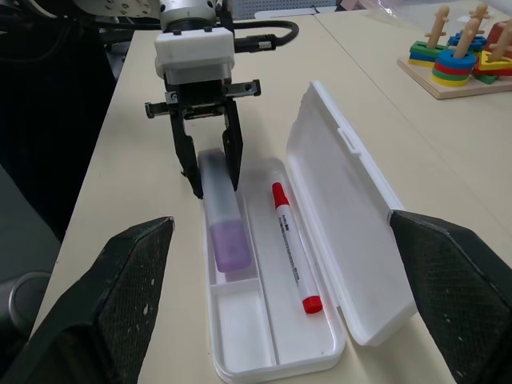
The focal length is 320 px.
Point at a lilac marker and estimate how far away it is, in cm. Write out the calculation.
Position in the image: (232, 252)
Endpoints: (205, 214), (237, 207)
Apparent size = √((237 - 205)² + (214 - 207)²) = 33 px
Real size ≈ 2.7 cm
Distance from the camera = focal length × real size / apparent size = 320 × 2.7 / 33 = 26.2 cm
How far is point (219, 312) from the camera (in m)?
0.223
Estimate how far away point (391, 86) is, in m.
0.468
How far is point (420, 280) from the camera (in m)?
0.083
